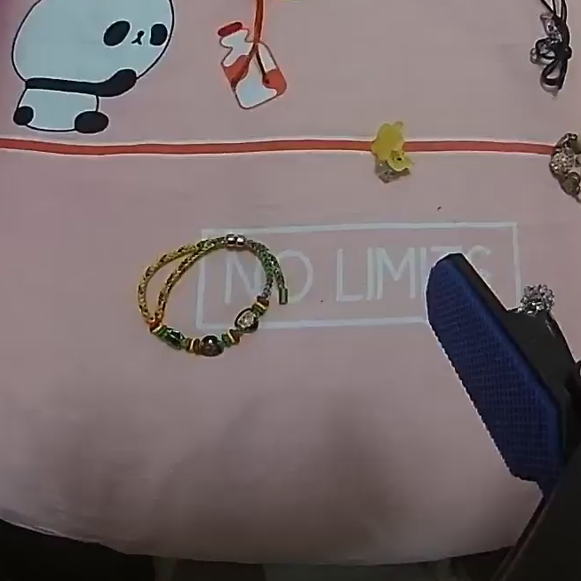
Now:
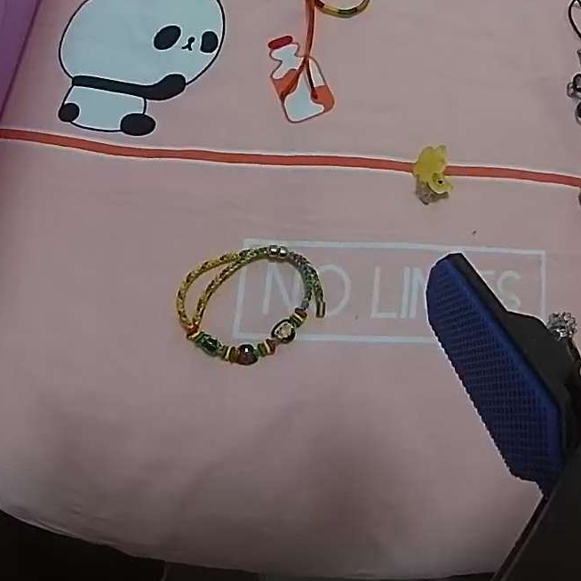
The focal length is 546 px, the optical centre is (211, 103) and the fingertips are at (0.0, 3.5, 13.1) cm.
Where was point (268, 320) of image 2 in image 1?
[231, 310]
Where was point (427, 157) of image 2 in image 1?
[385, 134]
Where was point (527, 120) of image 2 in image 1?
[489, 89]
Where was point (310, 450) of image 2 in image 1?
[282, 441]
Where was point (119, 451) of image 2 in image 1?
[90, 450]
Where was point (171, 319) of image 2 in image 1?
[133, 314]
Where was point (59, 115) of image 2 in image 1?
[14, 119]
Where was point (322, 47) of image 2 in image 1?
[272, 31]
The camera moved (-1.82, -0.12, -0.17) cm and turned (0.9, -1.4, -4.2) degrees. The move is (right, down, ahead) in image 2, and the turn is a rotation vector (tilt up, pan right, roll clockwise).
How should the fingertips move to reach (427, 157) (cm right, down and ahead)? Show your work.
Same point in image 1: (385, 134)
Lens distortion: too large to triangulate
Depth: about 25.5 cm
Right of the camera: about 10.8 cm
Down from the camera: about 2.7 cm
From the fingertips = (right, down, depth) - fingertips = (10.8, 2.7, 25.5) - (0.0, 3.5, 13.1) = (10.8, -0.8, 12.4) cm
Between the fingers? no
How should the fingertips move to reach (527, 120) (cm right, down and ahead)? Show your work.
Same point in image 1: (489, 89)
Lens distortion: too large to triangulate
Depth: about 26.9 cm
Right of the camera: about 17.7 cm
Down from the camera: about 0.9 cm
From the fingertips = (right, down, depth) - fingertips = (17.7, 0.9, 26.9) - (0.0, 3.5, 13.1) = (17.7, -2.6, 13.8) cm
Between the fingers? no
